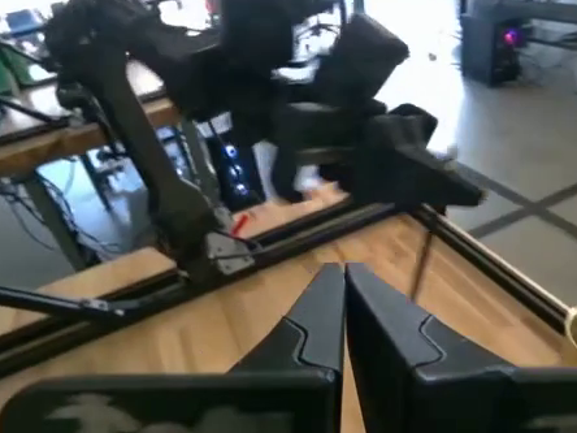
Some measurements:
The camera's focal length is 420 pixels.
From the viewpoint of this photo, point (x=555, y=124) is 256 centimeters away.
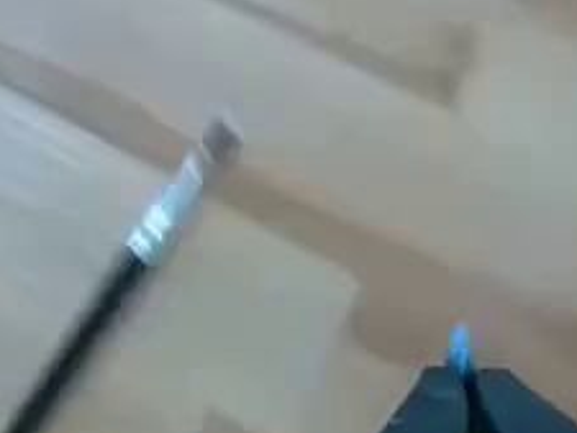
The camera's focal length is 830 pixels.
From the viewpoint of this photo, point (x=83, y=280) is 22 centimeters away.
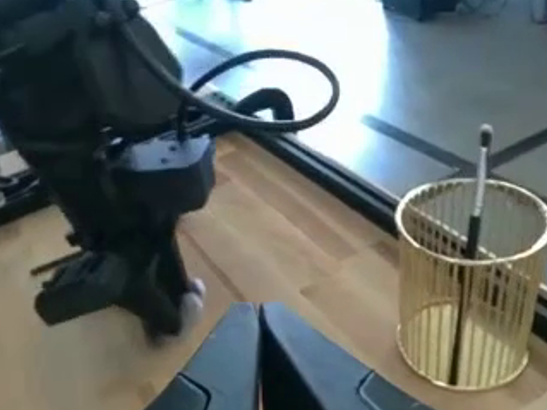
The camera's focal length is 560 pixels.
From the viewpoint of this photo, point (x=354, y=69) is 294 centimeters away.
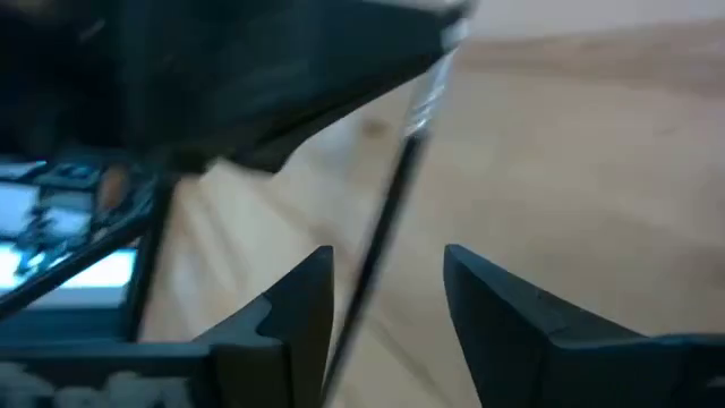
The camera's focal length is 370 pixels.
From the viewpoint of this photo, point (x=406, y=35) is 10 centimeters away.
